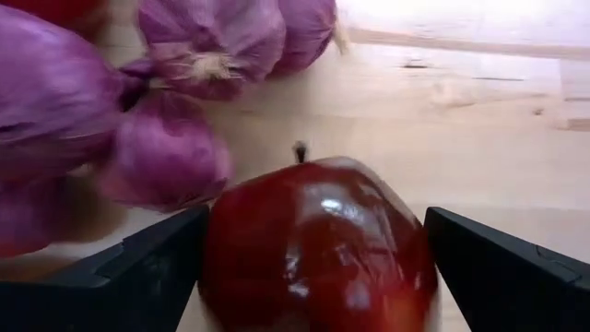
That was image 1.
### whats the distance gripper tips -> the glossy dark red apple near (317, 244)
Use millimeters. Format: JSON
{"estimate_mm": 32}

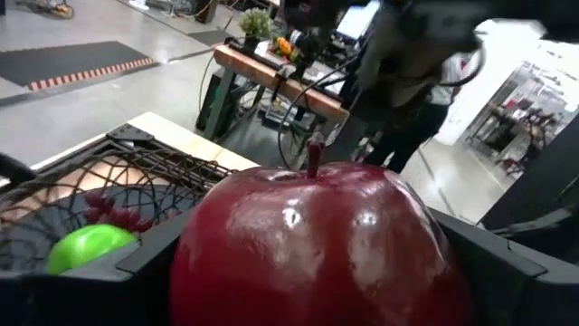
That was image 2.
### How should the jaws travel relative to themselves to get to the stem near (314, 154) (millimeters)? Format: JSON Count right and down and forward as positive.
{"right_mm": -4, "down_mm": -30, "forward_mm": -17}

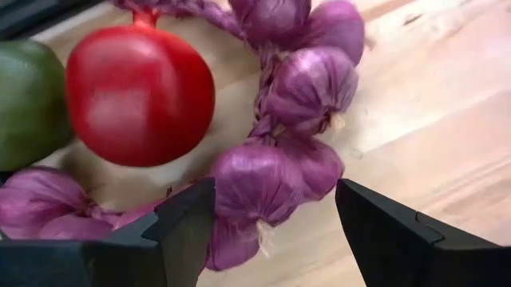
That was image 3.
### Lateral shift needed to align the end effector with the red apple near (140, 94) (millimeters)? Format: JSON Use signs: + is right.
{"right_mm": -65}

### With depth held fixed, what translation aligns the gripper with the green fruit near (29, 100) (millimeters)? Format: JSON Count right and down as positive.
{"right_mm": -140, "down_mm": -30}

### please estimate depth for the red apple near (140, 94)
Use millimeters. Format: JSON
{"estimate_mm": 122}

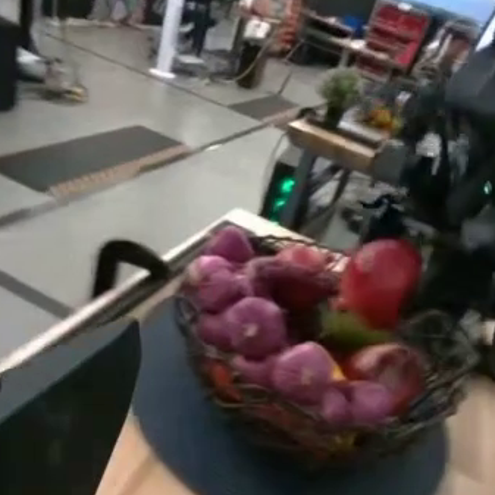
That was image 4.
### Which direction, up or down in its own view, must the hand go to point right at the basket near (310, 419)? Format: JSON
{"estimate": "down"}

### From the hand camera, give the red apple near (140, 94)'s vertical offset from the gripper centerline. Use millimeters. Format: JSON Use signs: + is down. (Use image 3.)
{"down_mm": -37}

